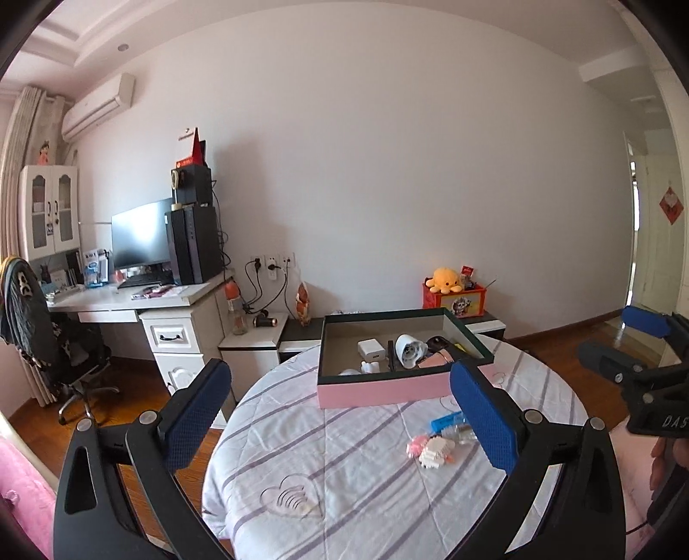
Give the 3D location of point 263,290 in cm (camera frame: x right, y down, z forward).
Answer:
(-42.7, 4.1, 148.0)

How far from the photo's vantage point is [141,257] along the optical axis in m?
1.266

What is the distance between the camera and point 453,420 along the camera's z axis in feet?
0.969

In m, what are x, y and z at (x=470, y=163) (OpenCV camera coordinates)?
(0.806, -0.736, 1.362)

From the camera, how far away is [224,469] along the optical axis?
247 mm

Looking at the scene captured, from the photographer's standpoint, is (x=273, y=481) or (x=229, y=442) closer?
(x=273, y=481)

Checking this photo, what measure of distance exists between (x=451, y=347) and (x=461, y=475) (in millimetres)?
267

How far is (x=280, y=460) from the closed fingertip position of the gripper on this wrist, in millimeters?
237

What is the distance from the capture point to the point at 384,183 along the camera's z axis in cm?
138.0

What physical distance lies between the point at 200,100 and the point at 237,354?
1540mm

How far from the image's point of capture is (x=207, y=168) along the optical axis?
1187 mm

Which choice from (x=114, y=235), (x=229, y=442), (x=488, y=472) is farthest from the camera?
(x=114, y=235)

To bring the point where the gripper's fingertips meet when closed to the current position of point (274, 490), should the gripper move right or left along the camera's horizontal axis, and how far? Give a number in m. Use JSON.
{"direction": "left", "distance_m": 0.071}

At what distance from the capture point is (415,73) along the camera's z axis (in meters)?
1.218

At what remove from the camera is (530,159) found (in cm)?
135.0

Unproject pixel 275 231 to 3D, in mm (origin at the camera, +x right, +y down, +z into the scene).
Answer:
(-347, -288, 1419)

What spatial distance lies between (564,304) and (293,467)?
238.2cm

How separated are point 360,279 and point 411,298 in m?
0.335

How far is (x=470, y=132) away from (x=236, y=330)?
1.785 m

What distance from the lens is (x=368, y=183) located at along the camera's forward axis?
137.8 cm

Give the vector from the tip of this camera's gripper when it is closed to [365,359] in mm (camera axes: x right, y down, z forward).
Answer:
(51, 105, 344)

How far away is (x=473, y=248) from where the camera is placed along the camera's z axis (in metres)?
1.481

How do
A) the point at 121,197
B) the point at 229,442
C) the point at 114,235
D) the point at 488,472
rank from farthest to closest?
the point at 121,197 → the point at 114,235 → the point at 229,442 → the point at 488,472

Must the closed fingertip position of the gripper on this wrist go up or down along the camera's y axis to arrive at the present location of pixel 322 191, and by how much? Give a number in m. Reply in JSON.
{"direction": "up", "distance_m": 0.535}

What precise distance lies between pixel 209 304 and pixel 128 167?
1.253m

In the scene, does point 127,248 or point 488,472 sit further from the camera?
point 127,248

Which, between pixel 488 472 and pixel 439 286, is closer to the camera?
pixel 488 472
